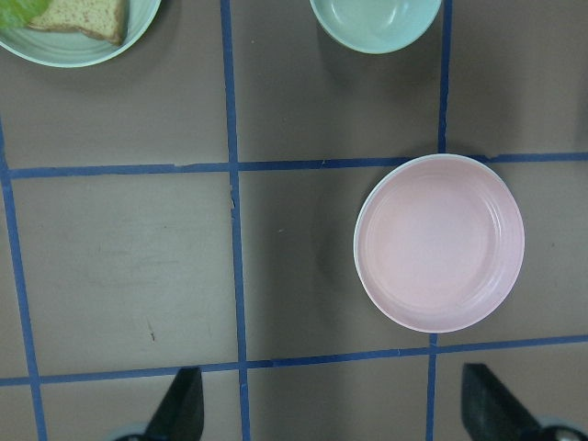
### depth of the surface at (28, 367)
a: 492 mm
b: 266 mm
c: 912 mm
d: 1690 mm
a

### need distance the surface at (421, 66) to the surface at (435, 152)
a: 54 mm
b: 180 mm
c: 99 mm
c

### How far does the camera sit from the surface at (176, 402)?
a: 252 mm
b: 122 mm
b

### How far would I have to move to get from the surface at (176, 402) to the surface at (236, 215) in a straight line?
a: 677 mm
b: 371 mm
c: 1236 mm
b

